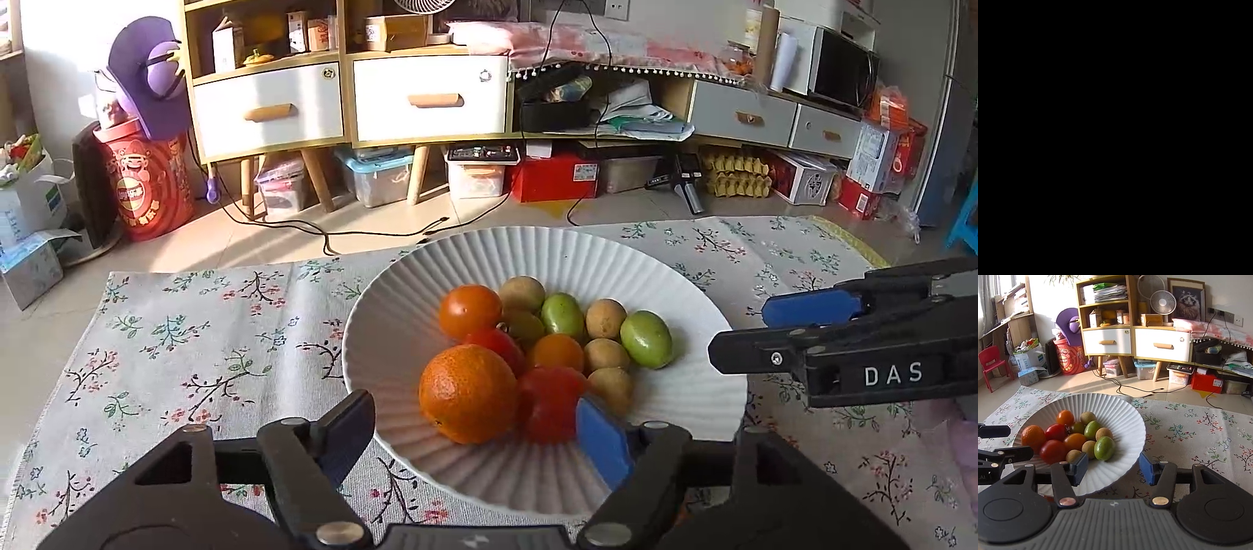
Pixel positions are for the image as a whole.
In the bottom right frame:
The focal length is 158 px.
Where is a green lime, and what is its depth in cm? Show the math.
Position in the image: (1104, 448)
Edge pixels: (1102, 460), (1106, 436)
Apparent size = sqrt((1106 - 1102)^2 + (460 - 436)^2) = 24 px
True size: about 3.2 cm
Distance = focal length * true size / apparent size = 158 * 3.2 / 24 = 21.1 cm
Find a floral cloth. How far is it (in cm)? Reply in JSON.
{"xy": [1210, 436], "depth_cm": 23.6}
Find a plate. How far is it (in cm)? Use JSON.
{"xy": [1127, 410], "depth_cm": 25.7}
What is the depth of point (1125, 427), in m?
0.240
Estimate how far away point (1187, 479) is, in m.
0.083
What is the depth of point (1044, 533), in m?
0.035
